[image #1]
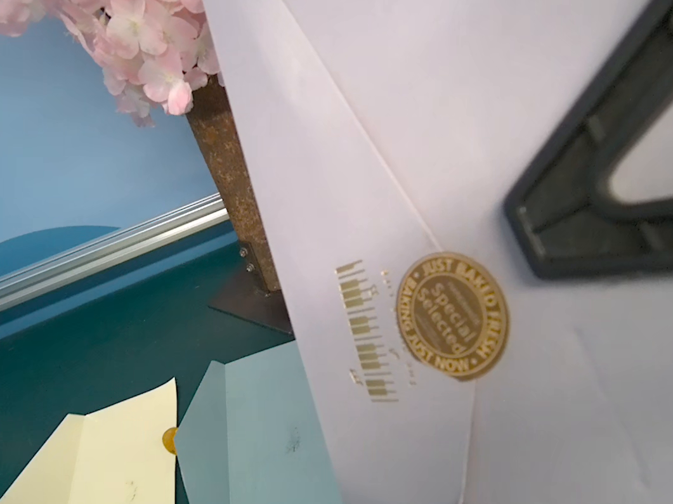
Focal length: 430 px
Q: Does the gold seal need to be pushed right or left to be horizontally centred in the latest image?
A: Left.
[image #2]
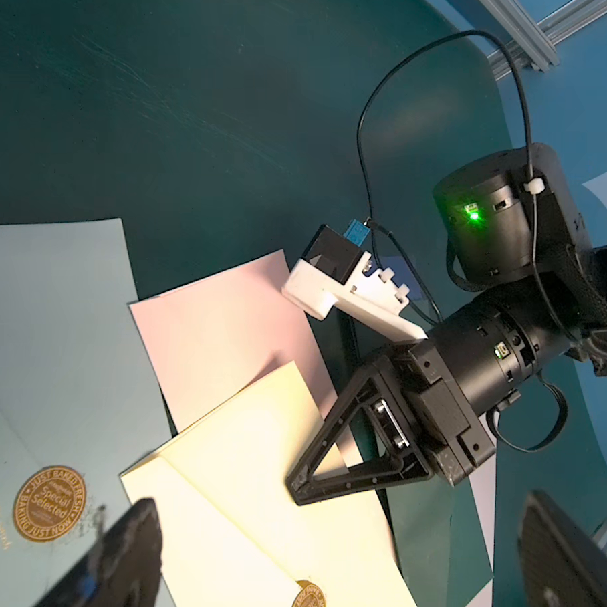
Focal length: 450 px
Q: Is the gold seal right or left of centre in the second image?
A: Left.
